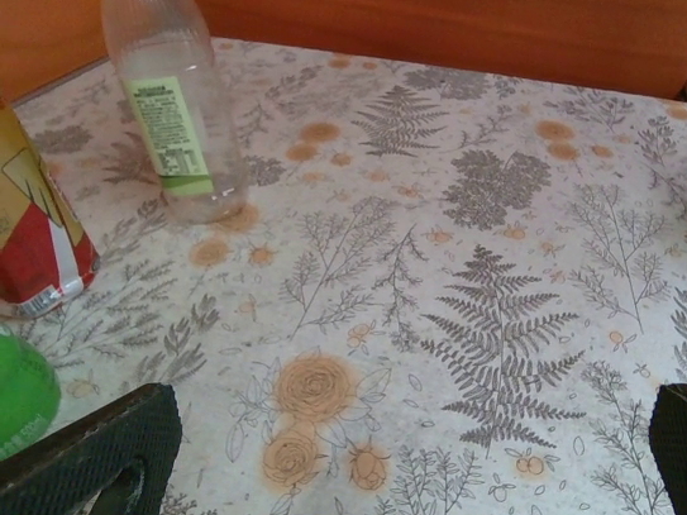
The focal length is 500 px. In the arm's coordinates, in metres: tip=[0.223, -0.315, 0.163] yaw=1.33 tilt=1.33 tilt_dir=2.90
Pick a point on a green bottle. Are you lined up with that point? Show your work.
Green bottle: at (29, 385)
Going straight down, the gripper lands: below the picture
Error right in the picture ≈ -0.184 m
Error up in the picture ≈ 0.082 m
Picture right, in the arm's axes = (cos(yaw), sin(yaw)) = (cos(1.33), sin(1.33)) = (0.238, 0.971)
Picture up, in the arm's axes = (-sin(yaw), cos(yaw)) = (-0.971, 0.238)
Move = error right × picture right + error up × picture up = -0.184 × (0.238, 0.971) + 0.082 × (-0.971, 0.238) = (-0.123, -0.159) m
Target = tip + move = (0.223, -0.315) + (-0.123, -0.159) = (0.100, -0.474) m
Length of the move = √((-0.123)² + (-0.159)²) = 0.201 m
Lined up (within 0.02 m)? 0.201 ≥ 0.02, so no
